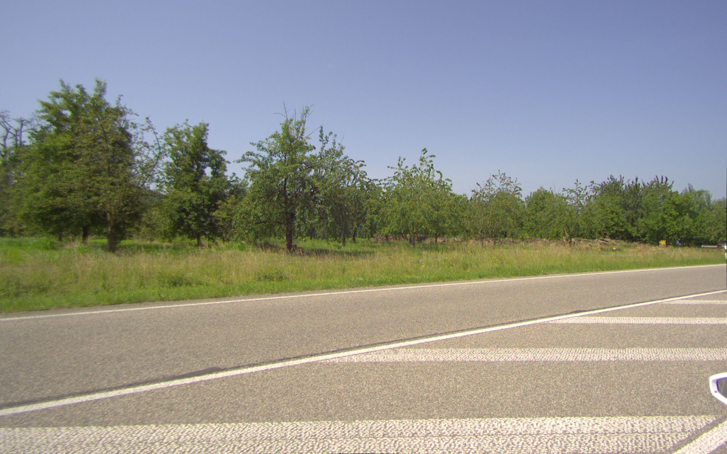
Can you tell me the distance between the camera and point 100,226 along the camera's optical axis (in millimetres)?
19145

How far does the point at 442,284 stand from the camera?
402 inches

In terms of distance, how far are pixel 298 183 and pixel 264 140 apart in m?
3.37

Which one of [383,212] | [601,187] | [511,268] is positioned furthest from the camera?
[601,187]

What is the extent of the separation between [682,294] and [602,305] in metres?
3.42

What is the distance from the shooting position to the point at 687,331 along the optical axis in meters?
5.69

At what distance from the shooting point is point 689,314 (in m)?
6.92

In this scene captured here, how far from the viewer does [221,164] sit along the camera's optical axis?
2550cm

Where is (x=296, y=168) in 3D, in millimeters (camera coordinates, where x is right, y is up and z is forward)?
(-3253, 2718, 17357)

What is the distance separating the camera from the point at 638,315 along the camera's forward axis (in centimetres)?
687

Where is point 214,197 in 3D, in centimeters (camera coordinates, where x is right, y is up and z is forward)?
(-1015, 206, 2503)

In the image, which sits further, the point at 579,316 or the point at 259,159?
the point at 259,159

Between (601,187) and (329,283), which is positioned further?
(601,187)

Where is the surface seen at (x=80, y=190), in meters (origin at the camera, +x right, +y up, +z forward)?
(-11.49, 1.53, 14.97)

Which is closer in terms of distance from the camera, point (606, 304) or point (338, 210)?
point (606, 304)

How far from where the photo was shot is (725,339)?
5.33m

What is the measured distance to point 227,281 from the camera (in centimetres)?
1016

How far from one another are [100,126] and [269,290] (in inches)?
562

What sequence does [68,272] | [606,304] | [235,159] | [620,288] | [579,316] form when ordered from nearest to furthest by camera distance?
1. [579,316]
2. [606,304]
3. [68,272]
4. [620,288]
5. [235,159]

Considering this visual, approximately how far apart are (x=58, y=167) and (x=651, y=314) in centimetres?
2155

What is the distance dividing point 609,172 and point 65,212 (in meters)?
59.9

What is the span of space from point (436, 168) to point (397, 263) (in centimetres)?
1379

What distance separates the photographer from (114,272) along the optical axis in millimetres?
9673
